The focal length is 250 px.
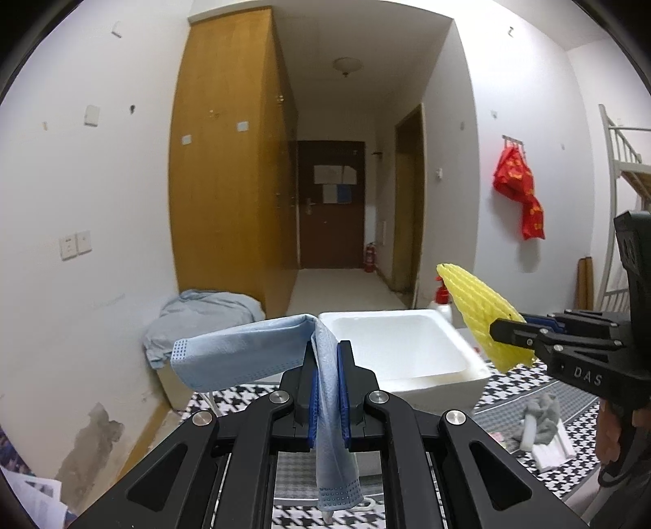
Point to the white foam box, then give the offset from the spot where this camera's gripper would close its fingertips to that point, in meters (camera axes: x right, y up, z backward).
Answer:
(399, 346), offset (0.110, -0.062, -0.233)

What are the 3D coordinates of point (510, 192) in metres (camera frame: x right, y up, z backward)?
(1.105, 0.548, -1.147)

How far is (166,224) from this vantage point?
125.7cm

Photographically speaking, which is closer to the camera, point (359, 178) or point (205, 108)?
point (205, 108)

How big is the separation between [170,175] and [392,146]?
2.529m

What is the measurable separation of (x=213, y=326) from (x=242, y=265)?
429 millimetres

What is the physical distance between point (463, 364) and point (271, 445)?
0.803ft

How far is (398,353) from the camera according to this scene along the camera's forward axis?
0.366m

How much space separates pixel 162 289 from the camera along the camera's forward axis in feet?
4.057

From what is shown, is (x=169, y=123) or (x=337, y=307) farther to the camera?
(x=337, y=307)

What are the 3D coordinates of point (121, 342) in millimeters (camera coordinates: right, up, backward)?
(-946, -272, -837)

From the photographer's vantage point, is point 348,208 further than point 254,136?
Yes

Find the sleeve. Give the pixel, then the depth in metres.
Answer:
(480, 318), 0.175 metres

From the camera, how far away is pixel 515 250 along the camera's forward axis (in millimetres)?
1318

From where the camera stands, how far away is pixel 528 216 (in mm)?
1185

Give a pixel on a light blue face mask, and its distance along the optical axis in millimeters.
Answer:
(244,354), 117 millimeters

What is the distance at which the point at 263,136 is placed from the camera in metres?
1.301

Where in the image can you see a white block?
(551, 456)

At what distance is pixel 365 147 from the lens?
348.9 centimetres

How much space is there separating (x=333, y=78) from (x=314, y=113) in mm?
1203

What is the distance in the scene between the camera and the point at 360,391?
82 mm
